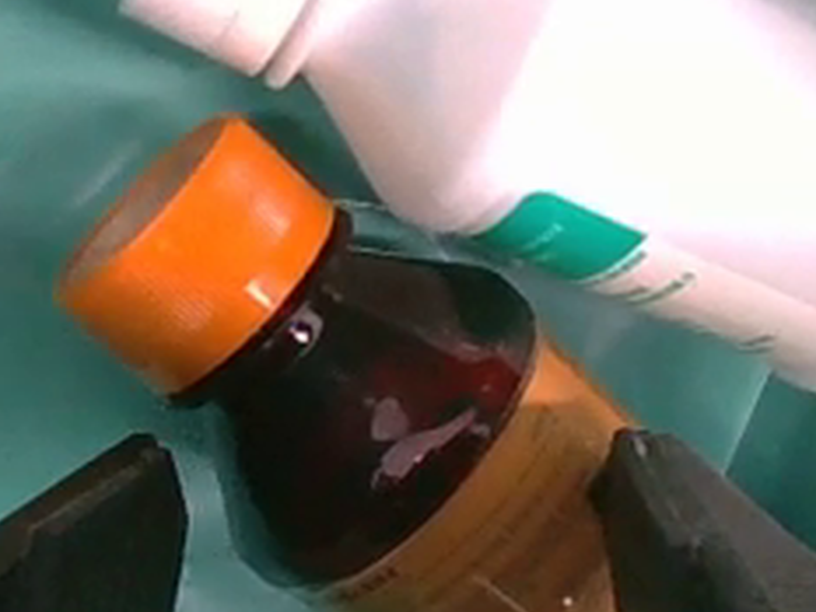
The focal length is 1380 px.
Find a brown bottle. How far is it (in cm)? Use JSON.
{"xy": [418, 445], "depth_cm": 14.4}
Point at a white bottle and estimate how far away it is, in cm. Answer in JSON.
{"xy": [565, 78], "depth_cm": 14.2}
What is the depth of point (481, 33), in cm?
14.0
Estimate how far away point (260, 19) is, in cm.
13.8
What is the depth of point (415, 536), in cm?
14.4
